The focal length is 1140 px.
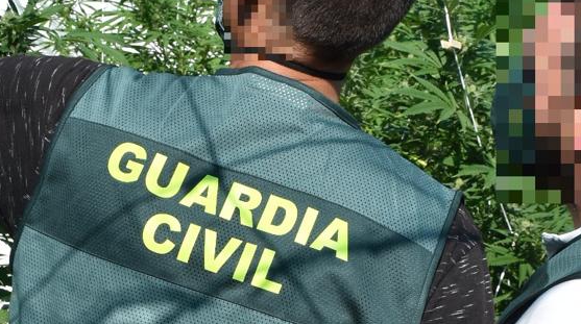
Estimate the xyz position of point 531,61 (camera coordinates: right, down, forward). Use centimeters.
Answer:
(37, -15, 177)

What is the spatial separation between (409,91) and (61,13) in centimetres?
92

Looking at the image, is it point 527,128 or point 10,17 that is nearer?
point 527,128

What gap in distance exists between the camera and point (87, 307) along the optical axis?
1.56m

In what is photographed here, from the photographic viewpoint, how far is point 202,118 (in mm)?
1552

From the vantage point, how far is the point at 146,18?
3926 millimetres

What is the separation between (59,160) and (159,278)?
0.22m

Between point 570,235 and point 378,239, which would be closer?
point 378,239

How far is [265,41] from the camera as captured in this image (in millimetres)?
1591

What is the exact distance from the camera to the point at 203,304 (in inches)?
59.3

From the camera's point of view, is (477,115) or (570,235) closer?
(570,235)

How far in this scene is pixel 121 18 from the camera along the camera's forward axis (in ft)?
13.6

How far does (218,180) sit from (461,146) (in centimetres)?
176

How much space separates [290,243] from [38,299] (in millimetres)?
378

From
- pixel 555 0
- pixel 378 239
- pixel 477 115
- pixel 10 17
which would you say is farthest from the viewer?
pixel 477 115

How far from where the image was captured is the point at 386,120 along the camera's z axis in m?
3.39

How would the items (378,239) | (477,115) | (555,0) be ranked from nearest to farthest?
(378,239)
(555,0)
(477,115)

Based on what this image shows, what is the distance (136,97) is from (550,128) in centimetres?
64

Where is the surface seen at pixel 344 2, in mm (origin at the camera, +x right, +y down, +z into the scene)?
(73, -215, 1545)

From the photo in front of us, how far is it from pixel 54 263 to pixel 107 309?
10 centimetres

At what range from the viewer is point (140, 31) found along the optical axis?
387 cm

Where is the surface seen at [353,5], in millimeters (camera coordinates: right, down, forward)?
(84, -211, 1550)

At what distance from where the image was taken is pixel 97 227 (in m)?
1.55
